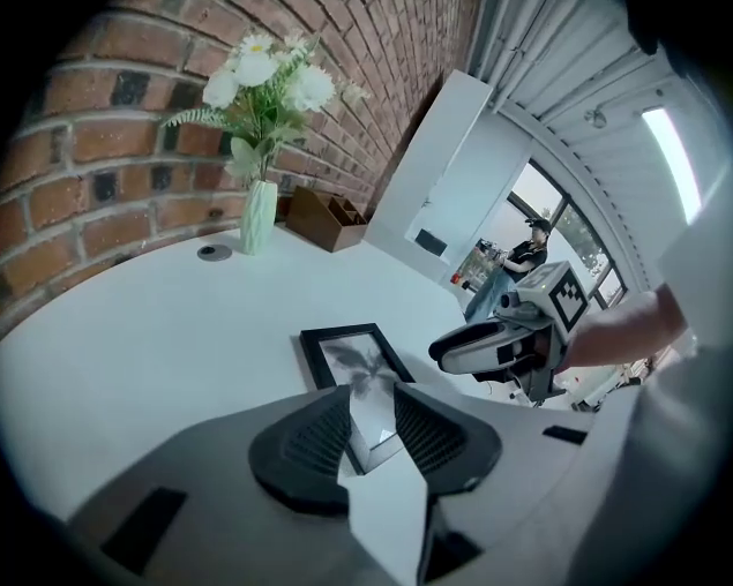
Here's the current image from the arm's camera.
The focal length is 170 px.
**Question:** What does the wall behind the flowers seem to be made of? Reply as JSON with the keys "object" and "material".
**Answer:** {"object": "wall", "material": "brick"}

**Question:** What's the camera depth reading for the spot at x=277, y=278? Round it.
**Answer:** 10 inches.

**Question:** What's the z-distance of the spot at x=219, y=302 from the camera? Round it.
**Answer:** 7 inches.

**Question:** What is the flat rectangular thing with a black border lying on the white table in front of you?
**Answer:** It is a picture frame holding a dark, leaf-like or floral print.

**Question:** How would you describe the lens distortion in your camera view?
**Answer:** Strong fisheye distortion with dark corners.

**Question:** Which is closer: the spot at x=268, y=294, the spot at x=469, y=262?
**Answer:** The spot at x=268, y=294.

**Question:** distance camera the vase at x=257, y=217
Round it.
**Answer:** 9 inches.

